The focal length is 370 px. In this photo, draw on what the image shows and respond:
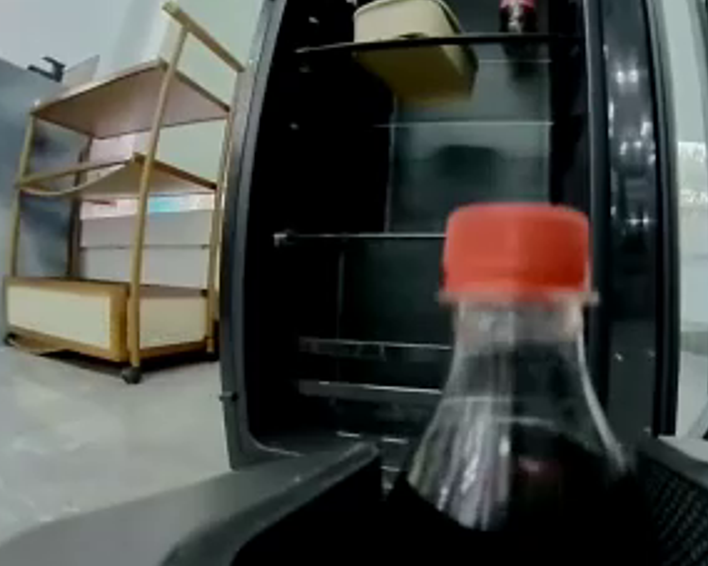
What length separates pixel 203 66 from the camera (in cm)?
140.5

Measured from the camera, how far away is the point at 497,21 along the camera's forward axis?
21.86 inches

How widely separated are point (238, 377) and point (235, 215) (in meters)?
0.155

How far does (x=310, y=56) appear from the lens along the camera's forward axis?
409 mm

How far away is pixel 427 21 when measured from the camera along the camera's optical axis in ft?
1.116

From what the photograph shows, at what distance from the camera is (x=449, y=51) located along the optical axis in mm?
369

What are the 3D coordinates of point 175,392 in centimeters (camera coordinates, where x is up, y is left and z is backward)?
(-20.4, 34.8, -74.8)

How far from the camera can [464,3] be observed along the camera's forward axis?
0.583 metres

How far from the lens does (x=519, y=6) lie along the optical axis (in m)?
0.482

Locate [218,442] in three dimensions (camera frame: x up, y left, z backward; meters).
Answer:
(-0.209, 0.192, -0.520)

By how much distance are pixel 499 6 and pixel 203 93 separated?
75.9 centimetres

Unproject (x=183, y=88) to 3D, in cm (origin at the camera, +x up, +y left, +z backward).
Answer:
(46.5, 45.6, -92.9)

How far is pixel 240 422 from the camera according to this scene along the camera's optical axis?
0.389 m

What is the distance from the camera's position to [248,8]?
1.342 m

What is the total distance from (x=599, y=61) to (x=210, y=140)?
1.389 meters
